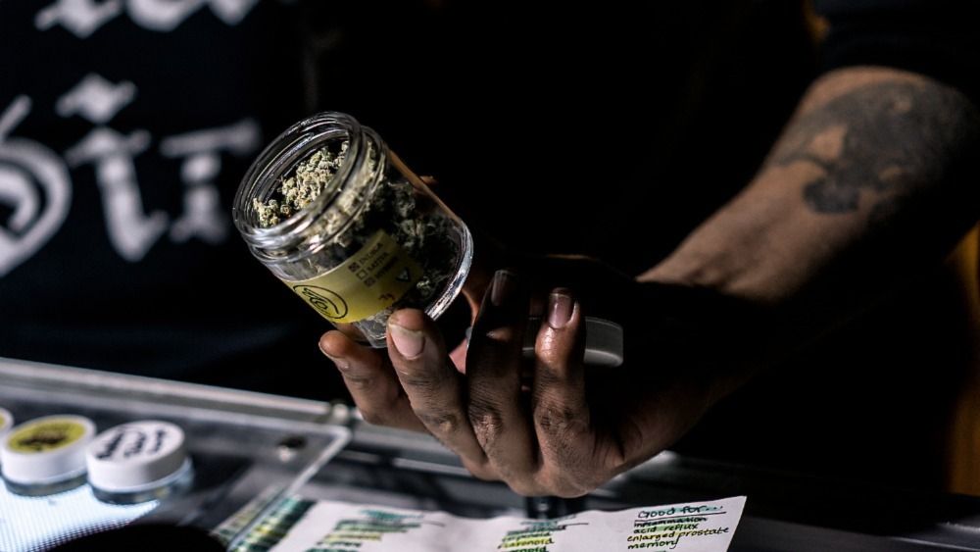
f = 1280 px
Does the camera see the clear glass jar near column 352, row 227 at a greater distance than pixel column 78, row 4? No.
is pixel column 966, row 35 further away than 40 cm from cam Yes.
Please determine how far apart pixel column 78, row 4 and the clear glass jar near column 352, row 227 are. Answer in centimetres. About 36.8 cm.
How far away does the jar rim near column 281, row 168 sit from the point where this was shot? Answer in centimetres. About 48.9 cm.
